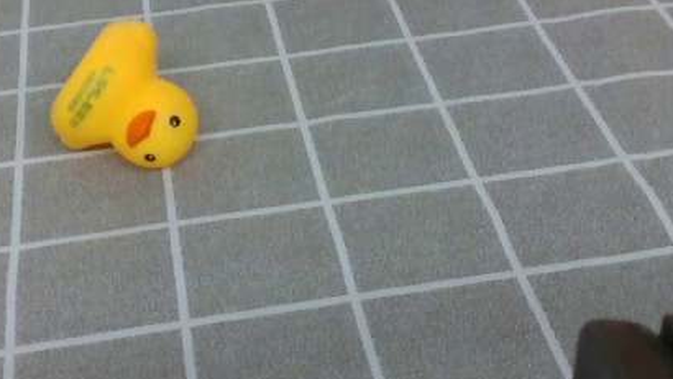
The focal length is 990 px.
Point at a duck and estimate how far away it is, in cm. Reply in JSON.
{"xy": [114, 102], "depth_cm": 31.5}
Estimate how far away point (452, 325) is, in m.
0.28
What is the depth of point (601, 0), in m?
0.40
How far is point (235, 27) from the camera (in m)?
0.40
